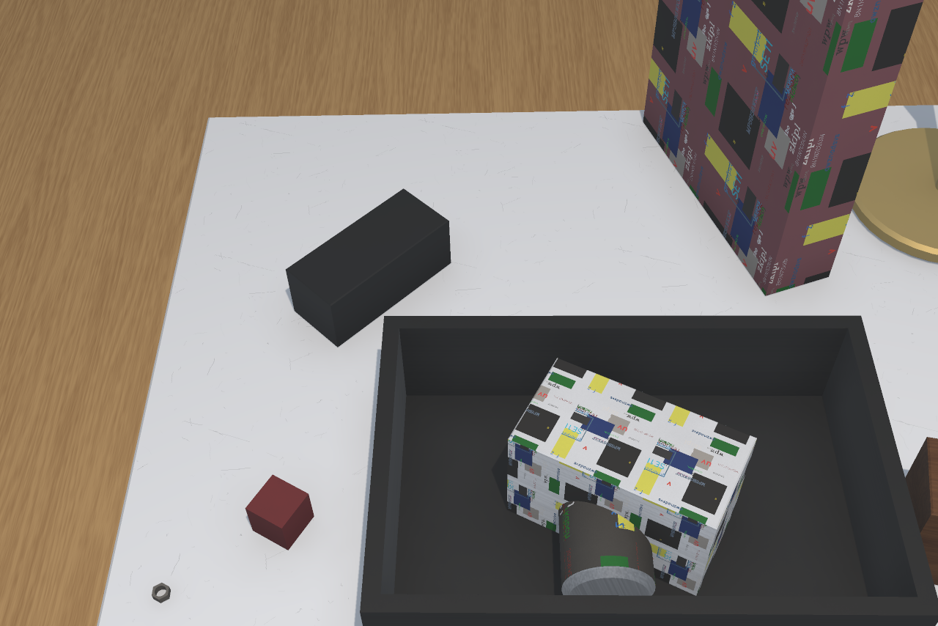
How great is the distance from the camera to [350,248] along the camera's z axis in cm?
78.8

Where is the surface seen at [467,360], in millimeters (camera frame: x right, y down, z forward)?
(-1, 31, 728)

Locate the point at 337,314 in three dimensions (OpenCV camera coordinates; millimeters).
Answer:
(-90, 1, 767)

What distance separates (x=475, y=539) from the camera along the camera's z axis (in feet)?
2.26

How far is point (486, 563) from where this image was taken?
2.226 feet

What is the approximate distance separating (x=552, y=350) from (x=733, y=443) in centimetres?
13.8

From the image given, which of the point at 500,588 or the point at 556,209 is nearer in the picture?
the point at 500,588

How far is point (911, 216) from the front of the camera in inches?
33.18

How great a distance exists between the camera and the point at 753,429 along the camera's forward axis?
73.6 cm

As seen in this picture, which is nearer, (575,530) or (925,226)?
(575,530)

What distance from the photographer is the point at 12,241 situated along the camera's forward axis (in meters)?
2.03

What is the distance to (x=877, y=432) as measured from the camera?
648 mm

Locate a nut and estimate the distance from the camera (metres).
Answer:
[159,588], 0.672 metres

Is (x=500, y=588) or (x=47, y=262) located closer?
(x=500, y=588)

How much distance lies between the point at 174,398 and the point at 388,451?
196mm

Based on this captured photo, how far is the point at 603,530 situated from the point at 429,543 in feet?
0.38

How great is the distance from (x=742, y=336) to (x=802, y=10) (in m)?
0.20

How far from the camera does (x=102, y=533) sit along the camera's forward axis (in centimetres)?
164.7
